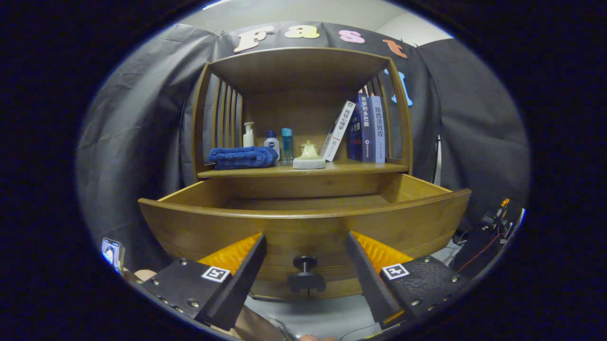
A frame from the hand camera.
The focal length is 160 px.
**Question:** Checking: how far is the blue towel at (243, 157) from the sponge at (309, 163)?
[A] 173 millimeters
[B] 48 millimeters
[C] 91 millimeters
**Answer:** A

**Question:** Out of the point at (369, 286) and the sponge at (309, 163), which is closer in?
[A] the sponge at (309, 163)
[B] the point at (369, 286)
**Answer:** B

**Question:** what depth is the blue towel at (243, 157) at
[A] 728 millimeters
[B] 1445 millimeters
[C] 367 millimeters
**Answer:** C

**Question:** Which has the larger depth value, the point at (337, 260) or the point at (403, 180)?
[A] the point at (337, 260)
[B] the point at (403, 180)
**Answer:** B

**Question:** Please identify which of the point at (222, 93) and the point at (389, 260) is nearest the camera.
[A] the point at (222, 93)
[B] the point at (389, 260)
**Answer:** B

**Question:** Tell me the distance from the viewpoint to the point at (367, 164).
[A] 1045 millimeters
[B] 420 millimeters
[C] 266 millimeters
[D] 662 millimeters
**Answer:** B

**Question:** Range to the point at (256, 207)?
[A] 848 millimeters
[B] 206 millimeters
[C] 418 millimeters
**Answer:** C

